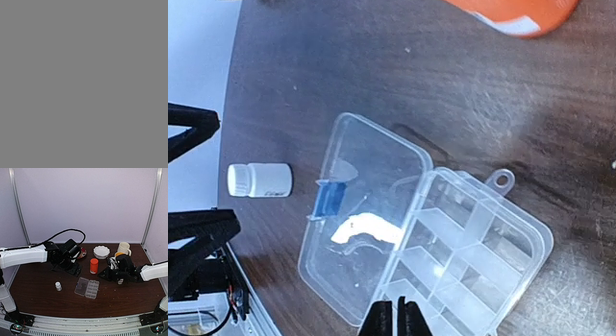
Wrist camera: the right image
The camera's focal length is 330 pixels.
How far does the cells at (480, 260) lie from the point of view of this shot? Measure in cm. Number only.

14.3

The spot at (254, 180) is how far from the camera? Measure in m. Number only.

0.279

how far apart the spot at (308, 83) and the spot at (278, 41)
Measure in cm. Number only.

11.6

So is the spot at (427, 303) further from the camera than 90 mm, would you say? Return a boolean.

true

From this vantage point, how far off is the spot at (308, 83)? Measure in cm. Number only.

28.4

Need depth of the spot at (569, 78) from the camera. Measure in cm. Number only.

11.3

